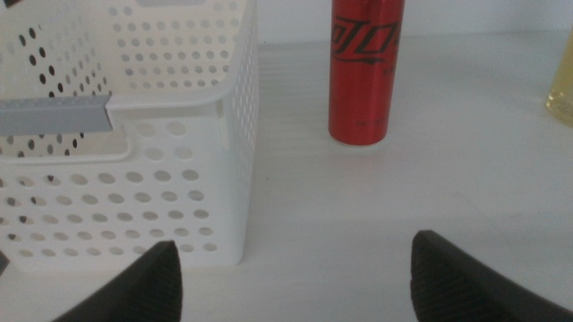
Is the white perforated dustbin at (179, 179) the wrong answer to 'which is more to the right in this image, the white perforated dustbin at (179, 179) or the red soda can at (365, 72)?'
yes
Splitting the image down the middle, would the right piece hold less or more of the white perforated dustbin at (179, 179) than the left piece?
less
Turned upside down, would this picture show the red soda can at (365, 72) on the gripper's left?
yes
If the camera's view of one object were obstructed by the other after lining them up, which would be doing the obstructing, the white perforated dustbin at (179, 179) or the red soda can at (365, 72)?
the white perforated dustbin
